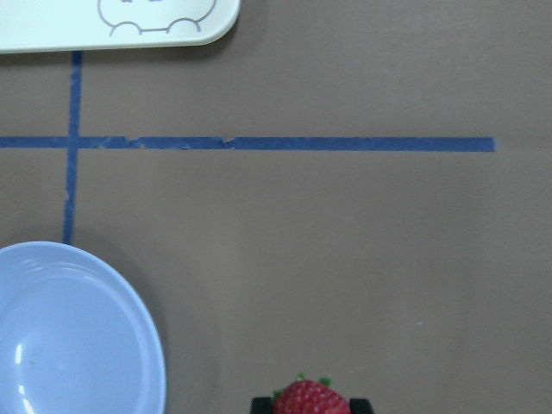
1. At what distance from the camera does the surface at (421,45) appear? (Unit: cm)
28.5
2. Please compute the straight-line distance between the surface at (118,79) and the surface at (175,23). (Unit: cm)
6.5
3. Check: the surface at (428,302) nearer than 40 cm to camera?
yes
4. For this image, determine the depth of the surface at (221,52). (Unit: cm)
31.2
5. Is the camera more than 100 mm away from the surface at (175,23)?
yes
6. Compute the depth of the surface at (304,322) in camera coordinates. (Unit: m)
0.290
